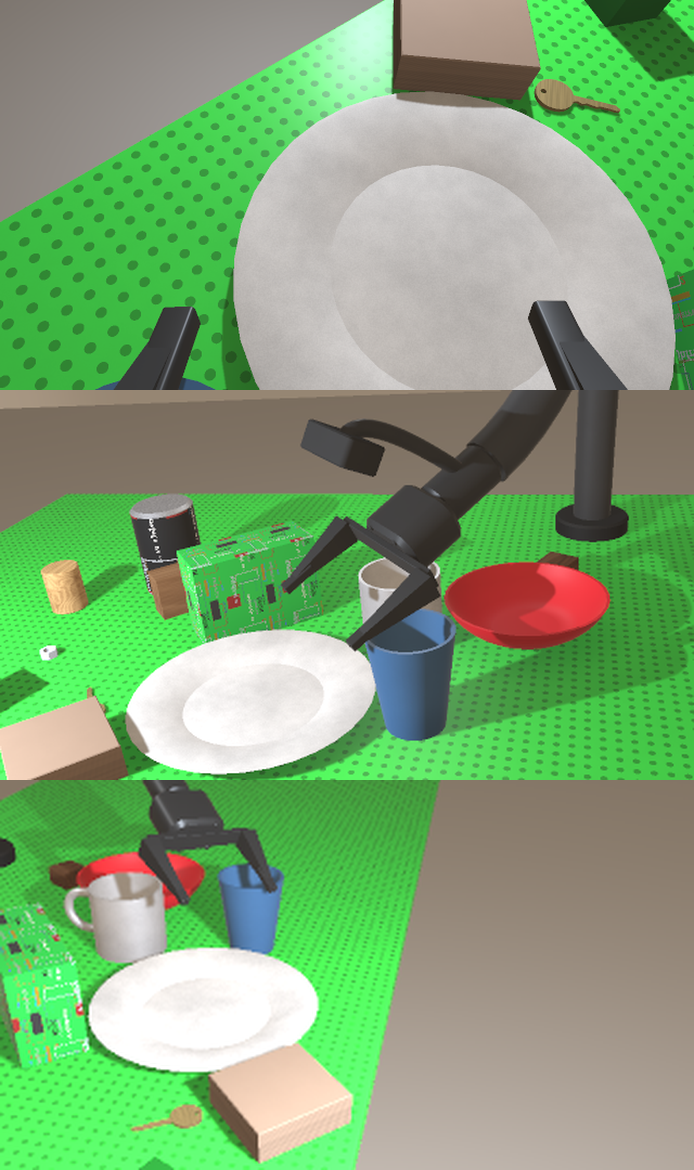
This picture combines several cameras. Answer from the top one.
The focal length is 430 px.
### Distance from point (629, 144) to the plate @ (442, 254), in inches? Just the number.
6.3

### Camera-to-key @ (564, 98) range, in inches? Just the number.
11.7

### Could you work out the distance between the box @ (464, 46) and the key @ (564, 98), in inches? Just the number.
3.3

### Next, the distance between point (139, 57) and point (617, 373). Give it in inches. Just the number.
51.4

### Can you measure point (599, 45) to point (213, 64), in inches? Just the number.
42.4

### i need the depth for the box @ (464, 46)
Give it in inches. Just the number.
10.7

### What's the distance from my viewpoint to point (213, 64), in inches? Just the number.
47.5

